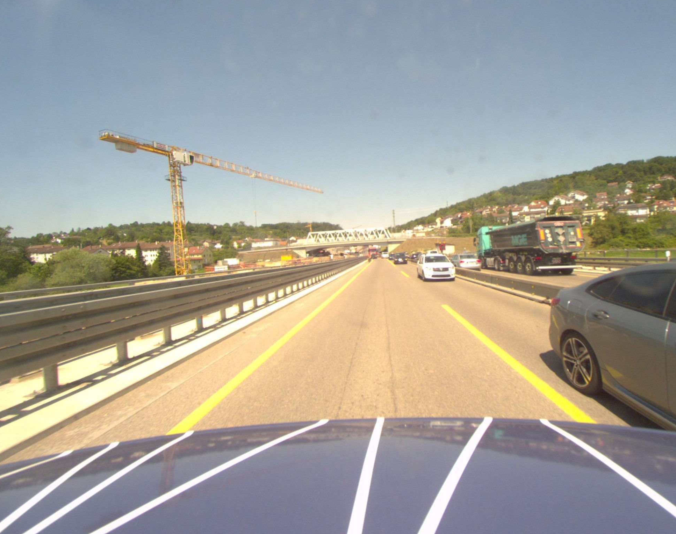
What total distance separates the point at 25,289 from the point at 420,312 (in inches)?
4220

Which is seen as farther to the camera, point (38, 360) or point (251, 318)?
point (251, 318)

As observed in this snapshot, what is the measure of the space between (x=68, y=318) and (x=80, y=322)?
4.6 inches

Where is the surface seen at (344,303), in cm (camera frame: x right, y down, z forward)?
(30, 128, 1120)

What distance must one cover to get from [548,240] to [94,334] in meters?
18.3

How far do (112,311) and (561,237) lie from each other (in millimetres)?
18433

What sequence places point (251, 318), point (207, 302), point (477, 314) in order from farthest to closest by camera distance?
point (251, 318) → point (477, 314) → point (207, 302)

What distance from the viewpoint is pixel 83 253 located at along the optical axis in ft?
261

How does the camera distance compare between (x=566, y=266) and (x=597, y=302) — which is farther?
(x=566, y=266)

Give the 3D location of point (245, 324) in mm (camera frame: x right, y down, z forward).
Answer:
(-2224, 1427, 8361)

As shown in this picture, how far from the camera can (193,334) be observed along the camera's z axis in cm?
727

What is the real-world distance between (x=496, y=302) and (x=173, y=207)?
75.9m

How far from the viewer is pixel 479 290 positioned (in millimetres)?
12621

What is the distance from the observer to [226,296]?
784cm

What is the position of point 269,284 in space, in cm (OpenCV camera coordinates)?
(-211, 56, 1074)

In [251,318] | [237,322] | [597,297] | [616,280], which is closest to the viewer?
[616,280]

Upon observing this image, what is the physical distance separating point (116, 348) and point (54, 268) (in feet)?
338

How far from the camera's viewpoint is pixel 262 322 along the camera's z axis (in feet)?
28.1

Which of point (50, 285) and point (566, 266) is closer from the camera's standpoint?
point (566, 266)

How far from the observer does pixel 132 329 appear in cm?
511

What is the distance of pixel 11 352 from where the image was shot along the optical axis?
11.8ft

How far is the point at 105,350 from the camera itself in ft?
15.3

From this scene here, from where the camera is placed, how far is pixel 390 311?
922cm
